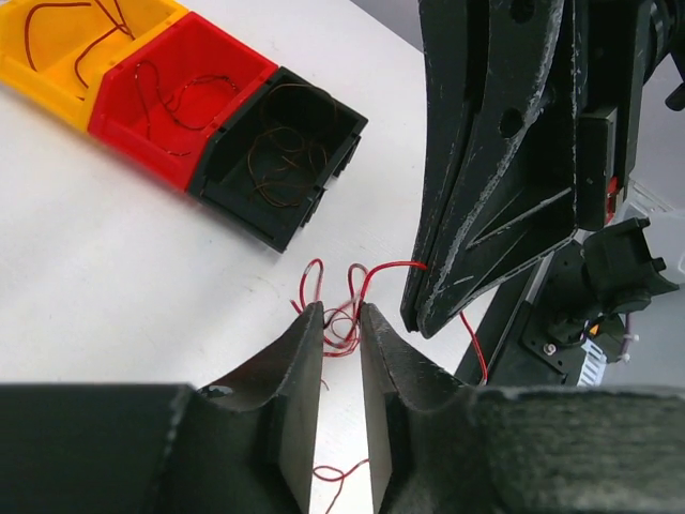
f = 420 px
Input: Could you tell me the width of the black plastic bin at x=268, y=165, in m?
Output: For the black plastic bin at x=268, y=165, the width is 0.120 metres.
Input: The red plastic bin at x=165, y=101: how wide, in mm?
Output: The span of the red plastic bin at x=165, y=101 from edge to edge is 119 millimetres.
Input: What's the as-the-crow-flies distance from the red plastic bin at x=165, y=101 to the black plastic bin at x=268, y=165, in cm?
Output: The distance of the red plastic bin at x=165, y=101 from the black plastic bin at x=268, y=165 is about 14.1 centimetres.
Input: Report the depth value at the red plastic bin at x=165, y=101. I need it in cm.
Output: Looking through the camera, the red plastic bin at x=165, y=101 is about 49.2 centimetres away.
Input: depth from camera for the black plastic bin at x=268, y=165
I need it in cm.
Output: From the lens, the black plastic bin at x=268, y=165 is about 50.6 centimetres away.
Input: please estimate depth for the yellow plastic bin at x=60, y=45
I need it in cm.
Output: Looking through the camera, the yellow plastic bin at x=60, y=45 is about 47.2 centimetres away.
